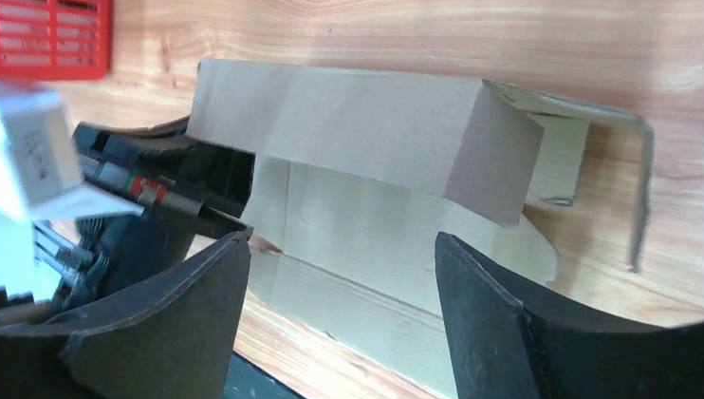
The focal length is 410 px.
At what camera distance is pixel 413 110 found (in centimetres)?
16.9

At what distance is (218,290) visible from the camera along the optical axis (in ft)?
0.36

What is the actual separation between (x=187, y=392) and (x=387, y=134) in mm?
121

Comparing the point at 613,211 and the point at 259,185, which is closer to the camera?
the point at 613,211

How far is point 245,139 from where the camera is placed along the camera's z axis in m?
0.22

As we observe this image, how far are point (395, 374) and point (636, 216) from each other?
0.635ft

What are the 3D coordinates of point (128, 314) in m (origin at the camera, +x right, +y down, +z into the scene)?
(-0.041, 0.021, 0.073)

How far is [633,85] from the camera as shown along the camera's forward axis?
0.20 m

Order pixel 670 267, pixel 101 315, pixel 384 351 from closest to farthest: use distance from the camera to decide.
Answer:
pixel 101 315
pixel 670 267
pixel 384 351

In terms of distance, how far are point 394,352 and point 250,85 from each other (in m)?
0.21

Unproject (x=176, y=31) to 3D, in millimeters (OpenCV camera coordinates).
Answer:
(-174, -166, 394)

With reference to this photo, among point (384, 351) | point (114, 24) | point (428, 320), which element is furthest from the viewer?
point (114, 24)

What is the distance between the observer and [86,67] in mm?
445

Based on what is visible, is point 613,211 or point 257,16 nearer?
point 613,211

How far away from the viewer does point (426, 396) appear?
0.968 ft

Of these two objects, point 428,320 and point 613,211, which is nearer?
point 613,211

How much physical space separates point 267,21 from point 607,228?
28.2cm

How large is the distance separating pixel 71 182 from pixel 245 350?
0.943ft

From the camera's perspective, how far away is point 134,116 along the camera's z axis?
461 mm

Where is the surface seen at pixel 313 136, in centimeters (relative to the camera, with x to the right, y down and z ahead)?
(-1.8, -3.0, 19.3)

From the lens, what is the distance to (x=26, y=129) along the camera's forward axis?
0.14 m

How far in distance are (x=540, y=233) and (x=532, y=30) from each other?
11.3cm

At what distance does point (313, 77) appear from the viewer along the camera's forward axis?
0.650 feet
